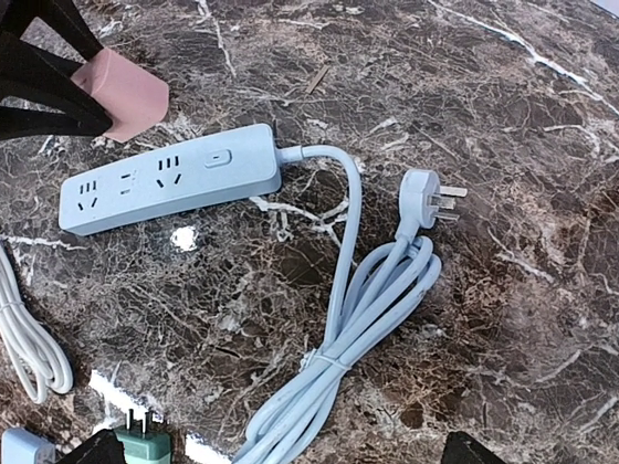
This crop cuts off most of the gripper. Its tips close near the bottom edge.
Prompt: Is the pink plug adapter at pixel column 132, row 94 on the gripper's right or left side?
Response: left

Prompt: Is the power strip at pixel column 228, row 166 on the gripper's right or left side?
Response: left

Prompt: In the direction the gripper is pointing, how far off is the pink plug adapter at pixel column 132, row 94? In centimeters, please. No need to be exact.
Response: 11 centimeters

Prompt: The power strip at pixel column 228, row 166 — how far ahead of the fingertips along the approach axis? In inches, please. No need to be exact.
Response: 7 inches

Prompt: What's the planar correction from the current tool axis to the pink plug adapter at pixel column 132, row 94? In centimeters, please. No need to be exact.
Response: left by 7 centimeters / up by 9 centimeters

